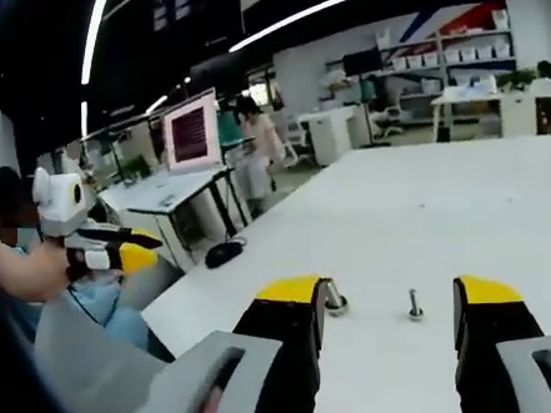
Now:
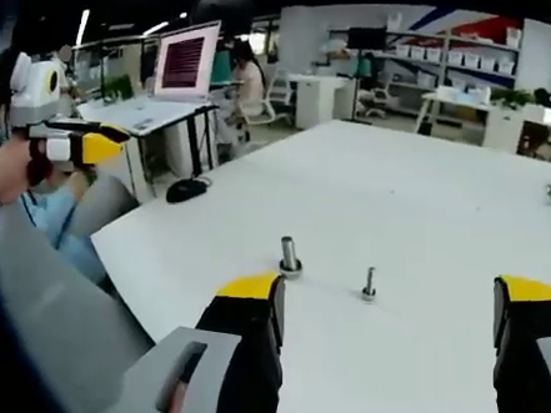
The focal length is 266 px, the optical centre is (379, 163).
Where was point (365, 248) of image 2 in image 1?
[405, 270]
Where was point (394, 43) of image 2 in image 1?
[389, 59]
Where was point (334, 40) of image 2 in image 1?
[332, 72]
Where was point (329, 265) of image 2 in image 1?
[373, 294]
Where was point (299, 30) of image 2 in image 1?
[295, 72]
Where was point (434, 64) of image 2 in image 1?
[433, 68]
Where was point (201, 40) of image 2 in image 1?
[201, 110]
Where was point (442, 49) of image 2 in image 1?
[438, 51]
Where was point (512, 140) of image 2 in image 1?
[530, 120]
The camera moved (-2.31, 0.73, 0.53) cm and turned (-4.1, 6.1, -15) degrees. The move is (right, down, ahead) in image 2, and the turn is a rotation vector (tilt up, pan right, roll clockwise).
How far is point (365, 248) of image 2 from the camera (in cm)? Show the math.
Same point in image 1: (405, 270)
Lens distortion: too large to triangulate
Depth by eye ~ 44.0 cm
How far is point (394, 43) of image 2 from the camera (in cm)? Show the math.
Same point in image 1: (389, 59)
Lens distortion: too large to triangulate
Depth by eye ~ 535.3 cm
